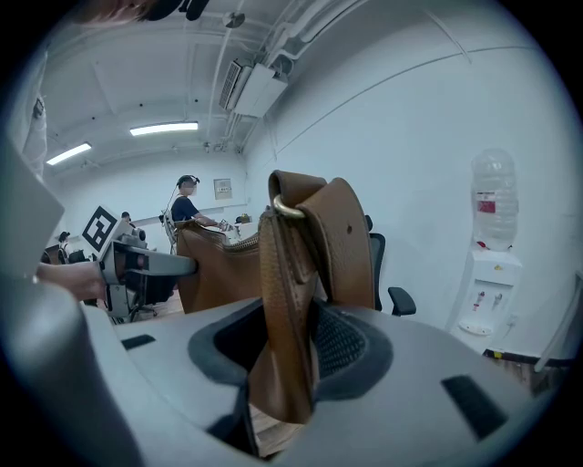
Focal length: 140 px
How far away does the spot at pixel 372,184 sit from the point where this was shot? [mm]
1002 mm

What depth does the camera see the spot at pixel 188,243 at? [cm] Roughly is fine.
18 cm

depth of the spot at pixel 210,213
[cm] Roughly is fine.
320 cm

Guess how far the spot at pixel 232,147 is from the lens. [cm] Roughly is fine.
321 cm

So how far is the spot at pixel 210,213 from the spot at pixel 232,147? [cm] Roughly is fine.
189 cm

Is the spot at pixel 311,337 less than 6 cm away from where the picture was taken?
nope

